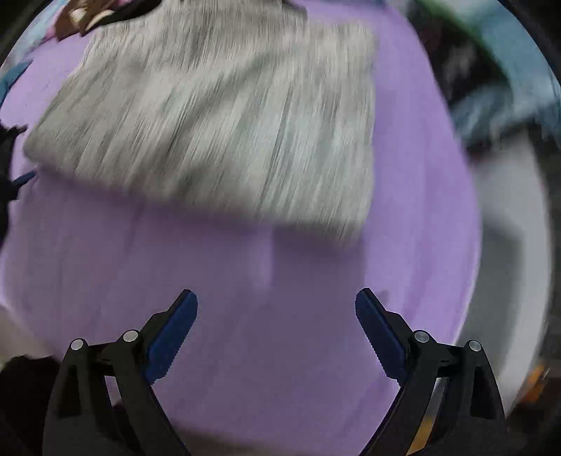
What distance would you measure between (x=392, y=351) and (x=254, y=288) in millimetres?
162

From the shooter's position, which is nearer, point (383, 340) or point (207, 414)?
point (383, 340)

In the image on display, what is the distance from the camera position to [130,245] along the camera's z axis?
0.678ft

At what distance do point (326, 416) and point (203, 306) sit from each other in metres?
0.200

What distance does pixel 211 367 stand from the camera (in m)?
0.199

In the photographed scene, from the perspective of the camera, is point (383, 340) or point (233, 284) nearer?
point (383, 340)

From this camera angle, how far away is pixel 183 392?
7.45 inches

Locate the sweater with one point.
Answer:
(217, 116)

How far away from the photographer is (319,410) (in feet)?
0.618

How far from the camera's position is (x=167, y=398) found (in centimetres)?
18.5

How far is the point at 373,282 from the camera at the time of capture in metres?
0.210

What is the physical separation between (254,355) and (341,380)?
0.107 metres

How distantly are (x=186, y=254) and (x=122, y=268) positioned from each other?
8.6 centimetres

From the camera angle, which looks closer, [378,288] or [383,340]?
[383,340]

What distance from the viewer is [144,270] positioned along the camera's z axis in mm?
206

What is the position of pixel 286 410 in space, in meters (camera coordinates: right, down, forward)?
(0.012, 0.199, 0.186)

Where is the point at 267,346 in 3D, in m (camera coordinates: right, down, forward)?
(-0.009, 0.115, 0.203)

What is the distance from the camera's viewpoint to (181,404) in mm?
185
